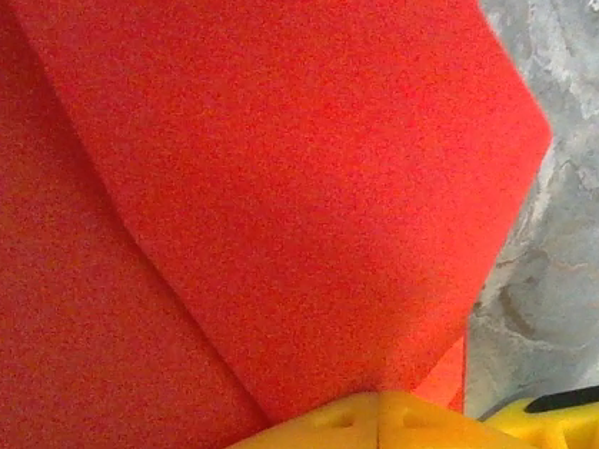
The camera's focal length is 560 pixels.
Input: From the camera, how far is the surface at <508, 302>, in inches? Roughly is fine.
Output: ~4 inches
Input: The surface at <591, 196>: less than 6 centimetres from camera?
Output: no
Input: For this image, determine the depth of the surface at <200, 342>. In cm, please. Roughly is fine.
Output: ~7 centimetres
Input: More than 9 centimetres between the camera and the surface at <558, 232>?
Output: yes
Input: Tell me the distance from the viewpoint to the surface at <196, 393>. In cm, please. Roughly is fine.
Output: ~7 centimetres
